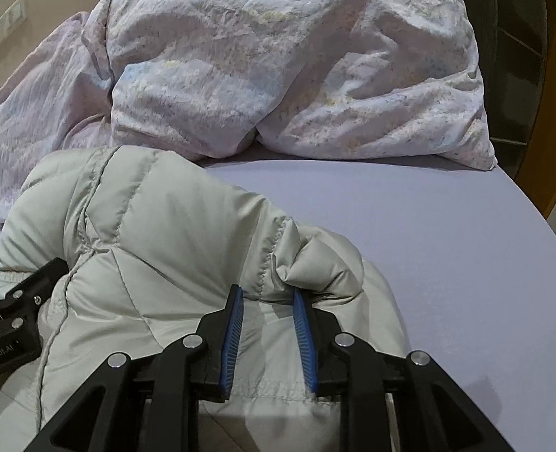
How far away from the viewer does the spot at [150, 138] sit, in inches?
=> 11.3 in.
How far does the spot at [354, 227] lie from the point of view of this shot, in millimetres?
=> 230 mm.
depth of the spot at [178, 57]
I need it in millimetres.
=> 257 mm.
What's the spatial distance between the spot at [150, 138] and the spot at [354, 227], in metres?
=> 0.270 m.
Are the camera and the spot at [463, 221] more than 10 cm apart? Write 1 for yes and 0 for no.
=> 1
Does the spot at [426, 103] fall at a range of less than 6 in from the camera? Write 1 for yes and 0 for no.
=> 0
